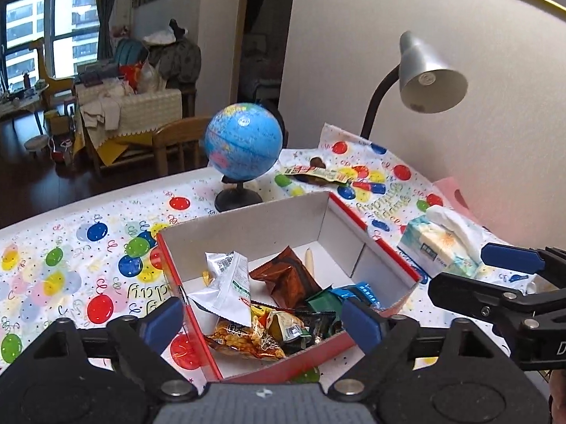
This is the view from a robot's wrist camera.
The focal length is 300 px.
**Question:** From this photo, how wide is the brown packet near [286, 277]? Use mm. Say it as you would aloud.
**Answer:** sixty-two millimetres

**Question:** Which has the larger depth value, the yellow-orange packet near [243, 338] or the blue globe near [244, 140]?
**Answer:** the blue globe

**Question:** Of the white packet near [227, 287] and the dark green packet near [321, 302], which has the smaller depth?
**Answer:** the white packet

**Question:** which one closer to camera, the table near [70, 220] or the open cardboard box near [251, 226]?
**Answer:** the open cardboard box

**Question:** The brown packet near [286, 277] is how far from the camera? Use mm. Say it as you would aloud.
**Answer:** three hundred ninety-two millimetres

